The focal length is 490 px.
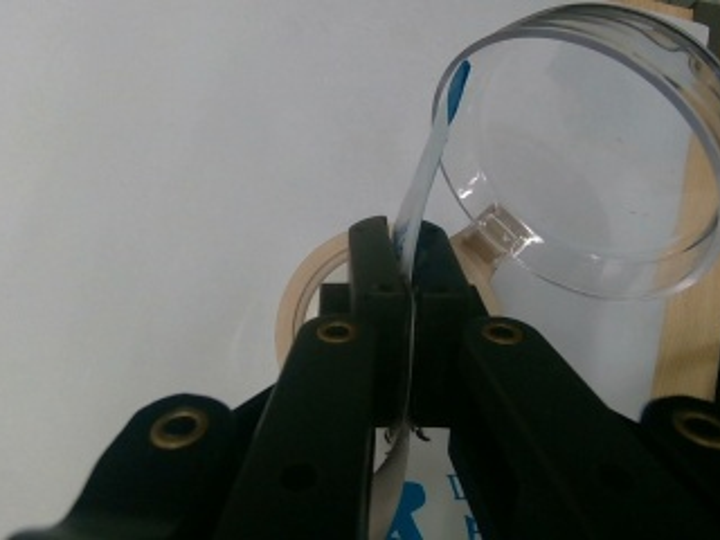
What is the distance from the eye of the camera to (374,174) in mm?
281

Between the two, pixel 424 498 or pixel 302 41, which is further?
pixel 302 41

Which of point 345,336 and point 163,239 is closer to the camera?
point 345,336

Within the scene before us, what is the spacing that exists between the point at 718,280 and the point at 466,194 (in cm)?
21.4

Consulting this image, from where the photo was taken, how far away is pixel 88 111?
28.7 centimetres

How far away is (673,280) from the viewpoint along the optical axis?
4.75 inches

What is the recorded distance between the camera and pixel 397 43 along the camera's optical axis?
0.974 feet

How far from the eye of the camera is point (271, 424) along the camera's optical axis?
0.06m

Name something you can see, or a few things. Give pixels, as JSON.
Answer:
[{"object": "clear round container", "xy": [601, 145]}]

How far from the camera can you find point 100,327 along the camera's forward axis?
10.38 inches

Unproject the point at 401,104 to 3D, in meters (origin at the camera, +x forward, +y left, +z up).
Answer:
(0.290, -0.025, 0.098)

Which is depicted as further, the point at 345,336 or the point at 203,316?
the point at 203,316

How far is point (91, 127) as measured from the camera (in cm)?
28.5

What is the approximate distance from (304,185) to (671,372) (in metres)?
0.23

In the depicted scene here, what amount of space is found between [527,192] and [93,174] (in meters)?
0.24

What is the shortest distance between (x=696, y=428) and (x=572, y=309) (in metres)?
0.22

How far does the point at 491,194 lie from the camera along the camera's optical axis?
155 millimetres

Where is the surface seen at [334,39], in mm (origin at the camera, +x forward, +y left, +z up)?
(297, 16, 141)
